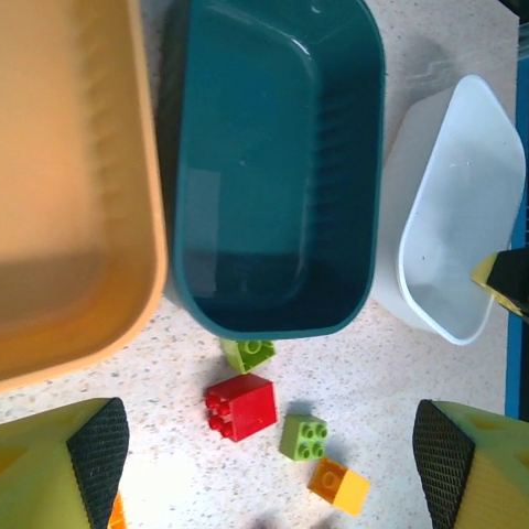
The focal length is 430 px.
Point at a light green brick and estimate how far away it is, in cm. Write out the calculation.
Location: (304, 434)
Edges: (282, 437), (326, 437)
Span in pixels = 326 - 282 = 44 px
True span ≈ 3.7 cm
Distance = focal length × true span / span in pixels = 430 × 3.7 / 44 = 36.2 cm
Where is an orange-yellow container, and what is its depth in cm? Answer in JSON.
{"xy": [40, 254], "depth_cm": 24.2}
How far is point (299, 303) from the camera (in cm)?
34.0
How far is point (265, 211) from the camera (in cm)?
33.5
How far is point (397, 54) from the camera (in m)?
0.438
